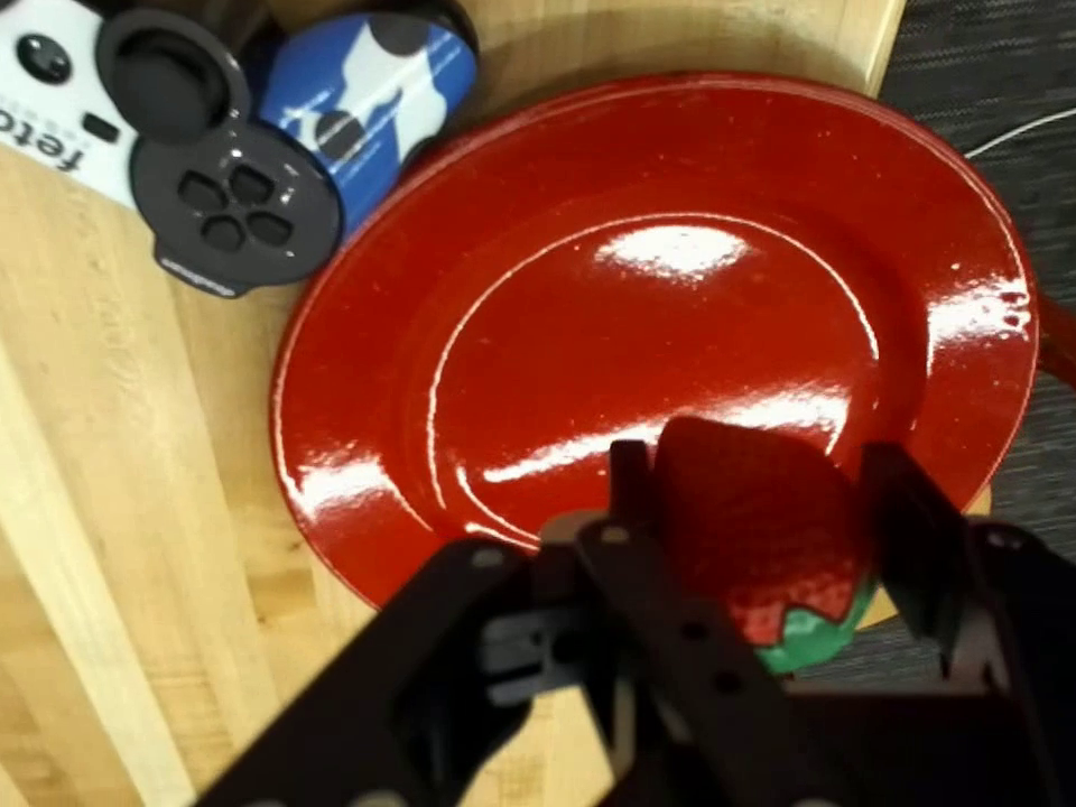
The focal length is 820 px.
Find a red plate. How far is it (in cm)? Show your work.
Pixel: (611, 324)
Edge pixels: (274, 381), (1024, 257)
Apparent span = √((1024 - 274)² + (381 - 257)²) = 760 px
True span ≈ 22.9 cm
Distance from the camera = focal length × true span / apparent span = 820 × 22.9 / 760 = 24.7 cm
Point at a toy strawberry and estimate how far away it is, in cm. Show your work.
Pixel: (762, 521)
Edge pixels: (664, 429), (857, 620)
Apparent span = √((857 - 664)² + (620 - 429)²) = 272 px
True span ≈ 5.2 cm
Distance from the camera = focal length × true span / apparent span = 820 × 5.2 / 272 = 15.7 cm
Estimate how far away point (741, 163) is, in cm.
23.3
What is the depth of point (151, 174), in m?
0.183
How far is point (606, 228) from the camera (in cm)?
24.5
